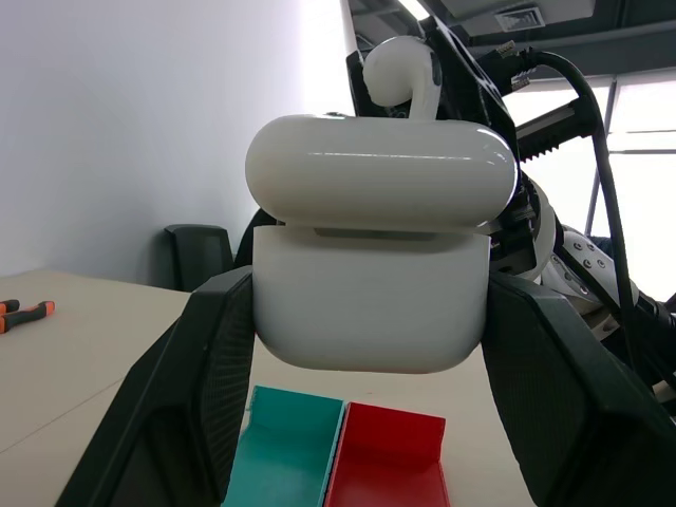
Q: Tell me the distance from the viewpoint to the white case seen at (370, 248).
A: 86 millimeters.
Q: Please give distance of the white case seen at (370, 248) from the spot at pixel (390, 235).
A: 5 millimeters.
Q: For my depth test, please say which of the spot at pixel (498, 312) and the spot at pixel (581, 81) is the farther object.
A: The spot at pixel (581, 81).
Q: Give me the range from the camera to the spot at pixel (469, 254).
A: 84 millimeters.
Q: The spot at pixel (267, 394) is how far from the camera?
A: 336 millimeters.
